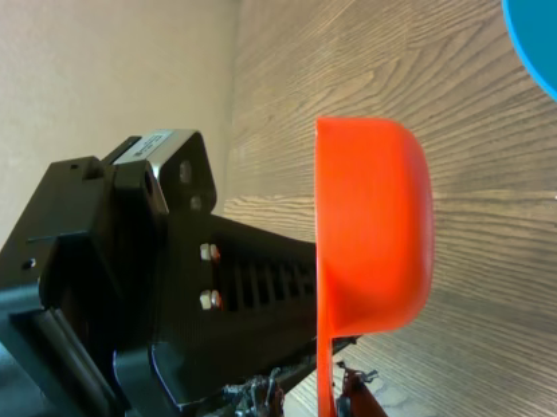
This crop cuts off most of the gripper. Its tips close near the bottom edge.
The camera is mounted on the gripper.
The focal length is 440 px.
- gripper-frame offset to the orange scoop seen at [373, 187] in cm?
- 1.3 cm right; 4.3 cm up; 1.6 cm forward
